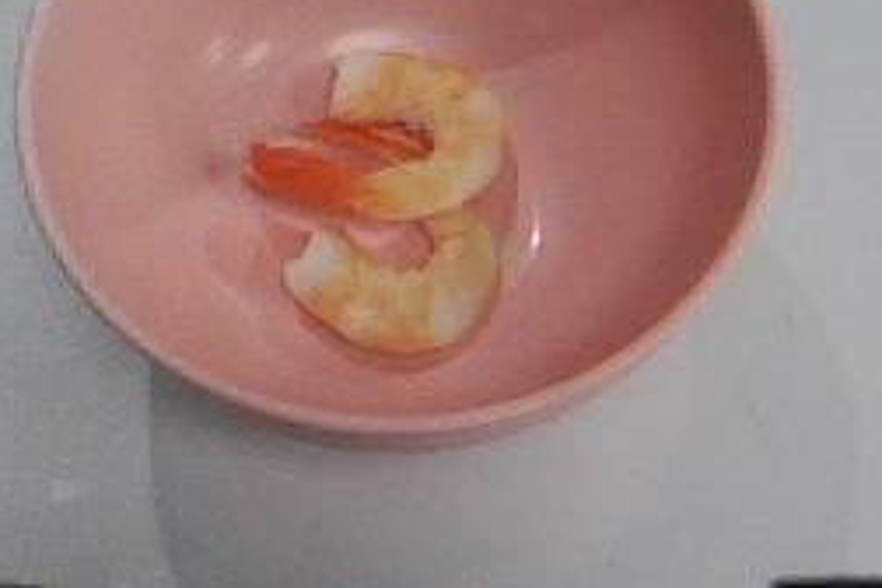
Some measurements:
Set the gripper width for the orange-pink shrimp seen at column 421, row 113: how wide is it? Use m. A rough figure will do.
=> Around 0.04 m
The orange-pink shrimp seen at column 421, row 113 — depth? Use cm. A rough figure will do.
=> Around 35 cm
